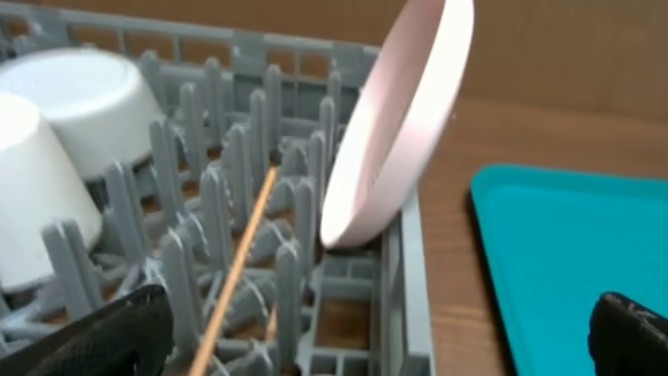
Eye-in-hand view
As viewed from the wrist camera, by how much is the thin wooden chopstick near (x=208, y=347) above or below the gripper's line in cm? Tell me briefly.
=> 11.3 centimetres down in the wrist view.
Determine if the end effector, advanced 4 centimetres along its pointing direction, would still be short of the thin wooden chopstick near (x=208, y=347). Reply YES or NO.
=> YES
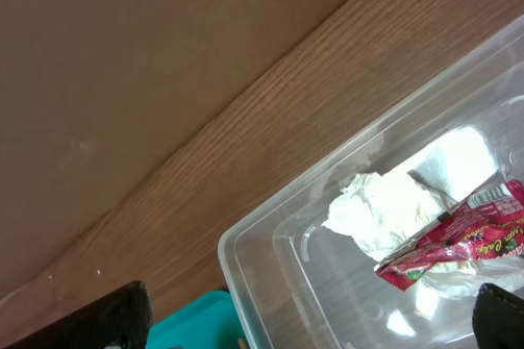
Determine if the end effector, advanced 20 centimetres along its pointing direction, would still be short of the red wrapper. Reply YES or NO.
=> NO
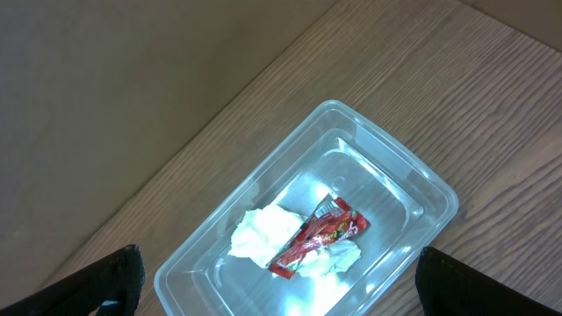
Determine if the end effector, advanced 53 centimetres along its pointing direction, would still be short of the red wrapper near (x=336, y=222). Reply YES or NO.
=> NO
